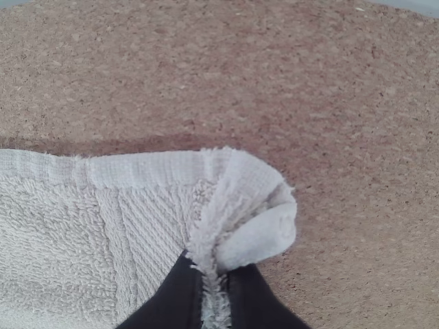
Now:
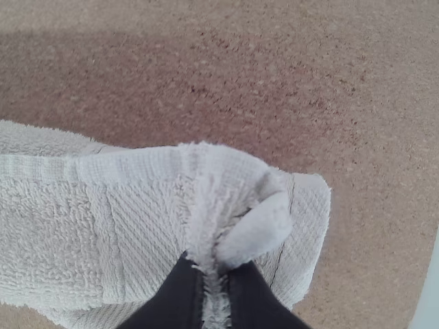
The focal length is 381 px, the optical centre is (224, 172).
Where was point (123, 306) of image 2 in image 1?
out of view
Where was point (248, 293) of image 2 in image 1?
on the gripper
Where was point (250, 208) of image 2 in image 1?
moved
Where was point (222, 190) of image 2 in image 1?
moved
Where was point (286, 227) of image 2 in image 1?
moved
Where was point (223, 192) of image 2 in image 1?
moved
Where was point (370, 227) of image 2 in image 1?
out of view
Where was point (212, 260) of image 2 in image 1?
moved
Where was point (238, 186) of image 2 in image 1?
moved
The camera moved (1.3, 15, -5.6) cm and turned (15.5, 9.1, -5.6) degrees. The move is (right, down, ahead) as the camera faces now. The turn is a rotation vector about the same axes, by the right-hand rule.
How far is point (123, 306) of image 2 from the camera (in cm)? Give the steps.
Same point in image 1: out of view, so can't triangulate
Depth ≈ 10.9 cm
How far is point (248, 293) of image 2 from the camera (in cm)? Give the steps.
Same point in image 1: it moves with the camera, so can't triangulate
Depth ≈ 6.6 cm
